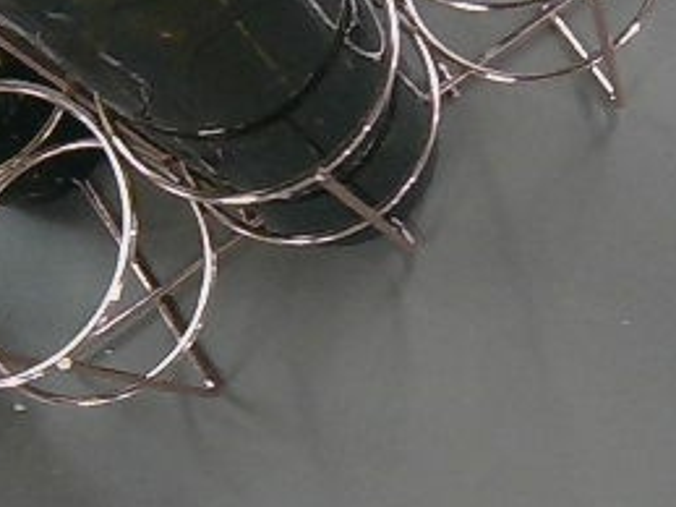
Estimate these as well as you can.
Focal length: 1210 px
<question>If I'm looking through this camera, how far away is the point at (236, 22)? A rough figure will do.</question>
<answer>It's roughly 0.28 meters from the lens.</answer>
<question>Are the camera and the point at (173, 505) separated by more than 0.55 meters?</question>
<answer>No.</answer>
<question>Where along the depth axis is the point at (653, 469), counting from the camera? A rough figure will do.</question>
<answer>That's 0.39 meters.</answer>
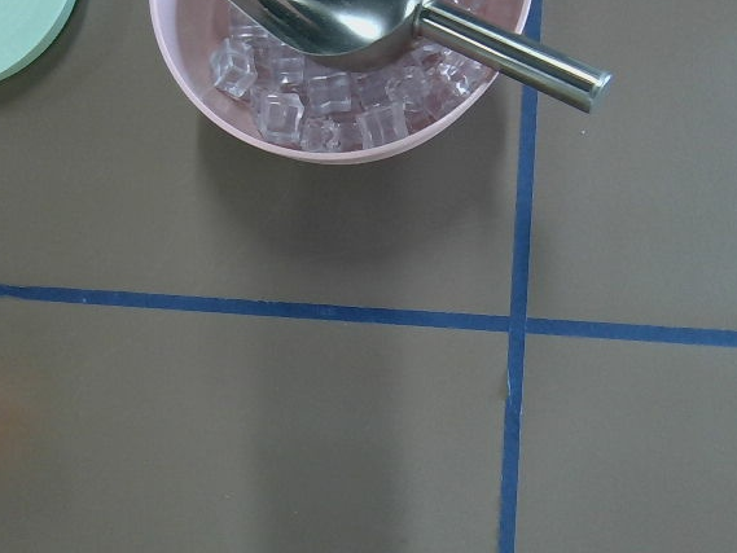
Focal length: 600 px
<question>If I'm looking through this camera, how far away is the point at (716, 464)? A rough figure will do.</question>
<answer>It's roughly 0.36 meters from the lens.</answer>
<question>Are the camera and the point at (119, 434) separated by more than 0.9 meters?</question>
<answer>No.</answer>
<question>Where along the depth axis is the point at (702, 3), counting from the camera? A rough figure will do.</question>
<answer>That's 0.38 meters.</answer>
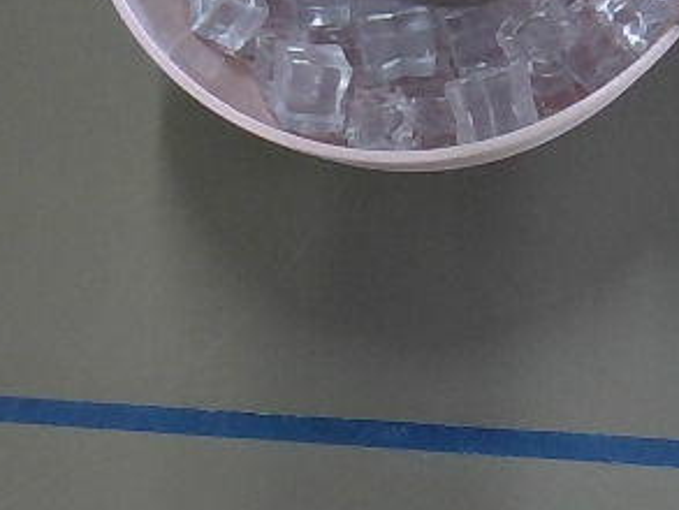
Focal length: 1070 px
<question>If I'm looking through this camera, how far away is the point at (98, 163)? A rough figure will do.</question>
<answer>It's roughly 0.43 meters from the lens.</answer>
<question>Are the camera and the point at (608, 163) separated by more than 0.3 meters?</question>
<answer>Yes.</answer>
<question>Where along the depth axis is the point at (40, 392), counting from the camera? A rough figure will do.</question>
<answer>That's 0.42 meters.</answer>
